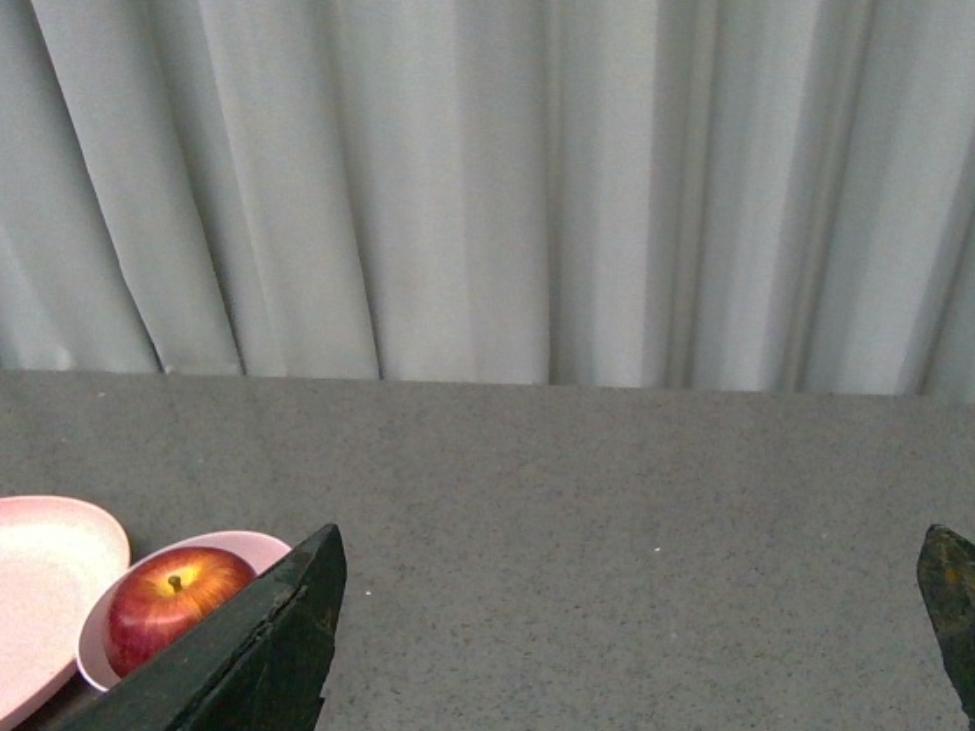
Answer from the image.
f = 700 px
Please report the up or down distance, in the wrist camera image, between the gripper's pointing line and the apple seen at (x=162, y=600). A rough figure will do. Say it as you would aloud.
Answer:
Down eight inches
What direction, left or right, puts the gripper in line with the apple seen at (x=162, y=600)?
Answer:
Left
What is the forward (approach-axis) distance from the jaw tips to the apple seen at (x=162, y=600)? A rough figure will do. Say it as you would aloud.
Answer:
Seven inches
